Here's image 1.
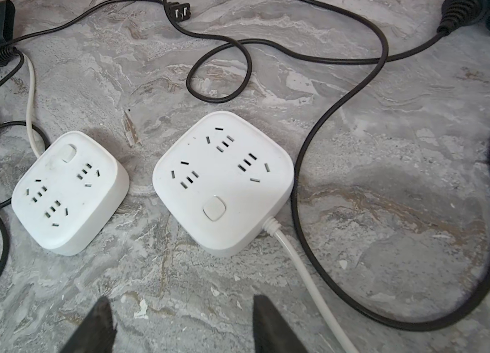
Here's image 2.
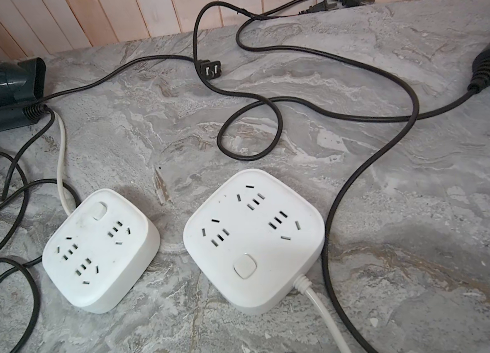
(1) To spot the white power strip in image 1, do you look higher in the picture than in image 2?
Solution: yes
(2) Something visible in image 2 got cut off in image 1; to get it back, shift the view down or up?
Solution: up
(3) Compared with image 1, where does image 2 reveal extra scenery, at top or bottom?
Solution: top
